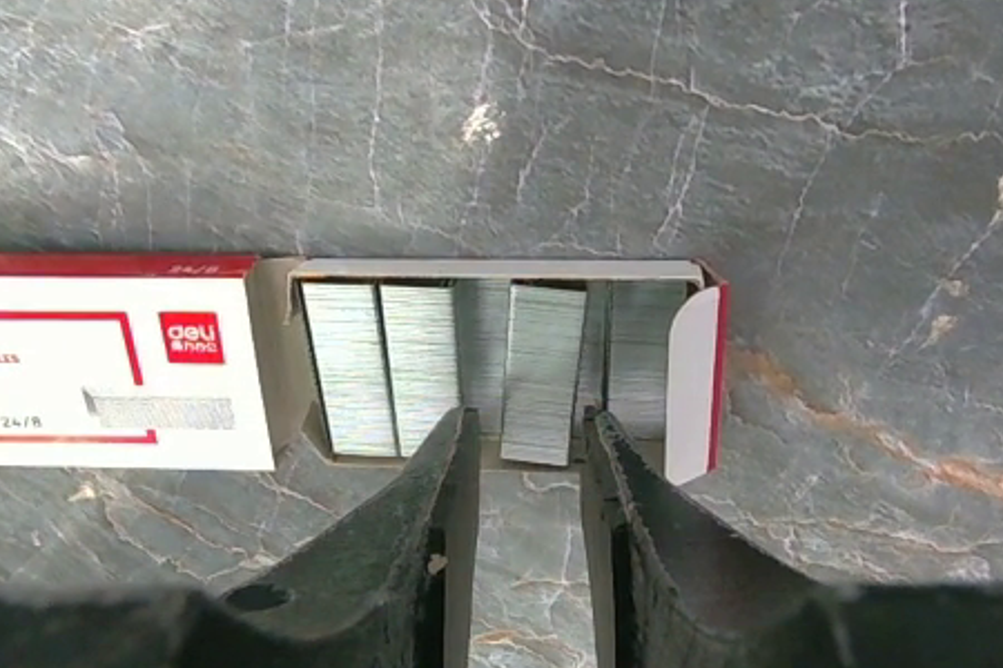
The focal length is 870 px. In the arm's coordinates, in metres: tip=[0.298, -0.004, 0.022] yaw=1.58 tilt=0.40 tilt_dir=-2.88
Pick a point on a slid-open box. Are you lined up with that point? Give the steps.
Slid-open box: pixel (1, 357)
Going straight down, the gripper lands at: (532, 397)
Error right in the image ≈ -0.092 m
Error up in the image ≈ 0.011 m
Image right, in the arm's axes = (cos(yaw), sin(yaw)) = (cos(1.58), sin(1.58)) = (-0.009, 1.000)
Image up, in the arm's axes = (-sin(yaw), cos(yaw)) = (-1.000, -0.009)
Move = error right × image right + error up × image up = -0.092 × (-0.009, 1.000) + 0.011 × (-1.000, -0.009) = (-0.010, -0.092) m
Goal = tip + move = (0.298, -0.004) + (-0.010, -0.092) = (0.288, -0.096) m
Length of the move = √((-0.010)² + (-0.092)²) = 0.093 m
Lined up (within 0.02 m)? 0.093 ≥ 0.02, so no
